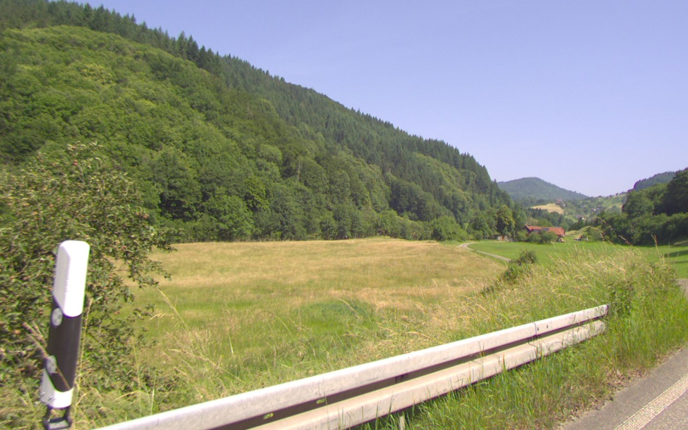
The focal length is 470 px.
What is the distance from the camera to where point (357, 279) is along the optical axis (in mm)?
59959

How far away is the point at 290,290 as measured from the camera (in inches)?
1967

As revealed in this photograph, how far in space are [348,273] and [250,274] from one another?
1312cm

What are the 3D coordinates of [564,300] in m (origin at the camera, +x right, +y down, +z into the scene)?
(3.79, 1.42, 8.16)

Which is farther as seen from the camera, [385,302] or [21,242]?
[385,302]

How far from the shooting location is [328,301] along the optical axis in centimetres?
4572

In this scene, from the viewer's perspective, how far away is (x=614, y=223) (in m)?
6.66

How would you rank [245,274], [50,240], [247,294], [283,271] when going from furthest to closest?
[283,271] > [245,274] > [247,294] > [50,240]

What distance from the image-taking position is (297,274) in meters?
60.0

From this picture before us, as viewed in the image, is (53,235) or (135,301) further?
(135,301)

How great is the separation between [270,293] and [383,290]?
13.9 m

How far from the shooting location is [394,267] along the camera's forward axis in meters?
75.1

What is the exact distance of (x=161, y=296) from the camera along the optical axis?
138 ft

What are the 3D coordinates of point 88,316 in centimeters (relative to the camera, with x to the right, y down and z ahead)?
(-1819, 694, 3296)

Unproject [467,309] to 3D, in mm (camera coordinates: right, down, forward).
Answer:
(11187, 8216, 42527)

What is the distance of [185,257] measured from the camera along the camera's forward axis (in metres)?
78.4

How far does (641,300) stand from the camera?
6.32 m

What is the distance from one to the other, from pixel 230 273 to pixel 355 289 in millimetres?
18837

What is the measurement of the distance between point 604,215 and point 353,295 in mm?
43194

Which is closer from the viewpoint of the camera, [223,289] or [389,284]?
[223,289]

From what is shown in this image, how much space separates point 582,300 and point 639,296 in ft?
3.83

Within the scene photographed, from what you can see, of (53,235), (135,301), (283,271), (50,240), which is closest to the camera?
(53,235)

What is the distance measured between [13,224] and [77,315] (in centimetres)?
3262
